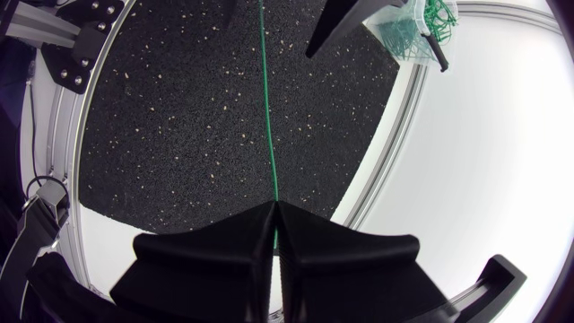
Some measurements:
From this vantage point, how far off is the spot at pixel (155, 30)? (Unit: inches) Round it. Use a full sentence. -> The depth of the spot at pixel (155, 30) is 9 in.
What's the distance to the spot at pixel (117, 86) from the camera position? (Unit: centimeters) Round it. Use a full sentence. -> The spot at pixel (117, 86) appears at a camera distance of 24 cm.
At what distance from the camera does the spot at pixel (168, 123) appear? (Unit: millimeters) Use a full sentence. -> From where the picture was taken, the spot at pixel (168, 123) is about 296 mm away.
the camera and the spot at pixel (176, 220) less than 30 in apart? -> Yes
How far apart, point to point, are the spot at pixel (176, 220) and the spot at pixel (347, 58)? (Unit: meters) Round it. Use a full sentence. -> Measured point to point, the spot at pixel (176, 220) and the spot at pixel (347, 58) are 0.48 m apart.
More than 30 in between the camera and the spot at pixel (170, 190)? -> No
